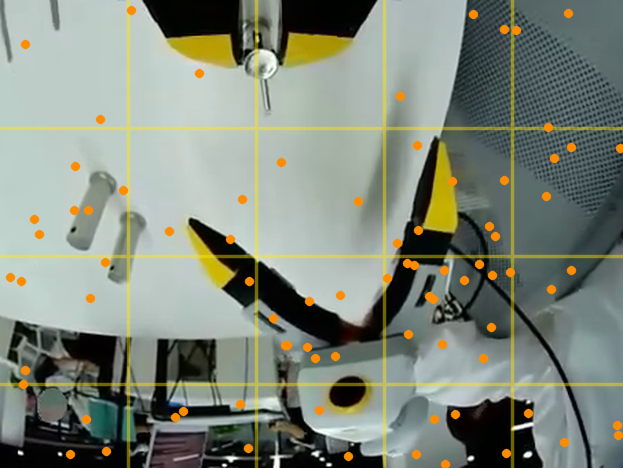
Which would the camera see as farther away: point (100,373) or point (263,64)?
Point (100,373)
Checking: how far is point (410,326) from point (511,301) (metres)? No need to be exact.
0.14 meters
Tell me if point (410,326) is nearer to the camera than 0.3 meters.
Yes
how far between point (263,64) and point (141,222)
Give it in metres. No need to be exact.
0.20 meters
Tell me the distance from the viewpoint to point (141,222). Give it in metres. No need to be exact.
0.24 meters
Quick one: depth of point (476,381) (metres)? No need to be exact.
0.25 meters
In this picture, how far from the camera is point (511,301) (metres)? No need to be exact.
0.23 meters
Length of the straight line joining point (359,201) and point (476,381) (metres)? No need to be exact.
0.23 meters
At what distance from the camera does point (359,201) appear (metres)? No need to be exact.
0.27 meters
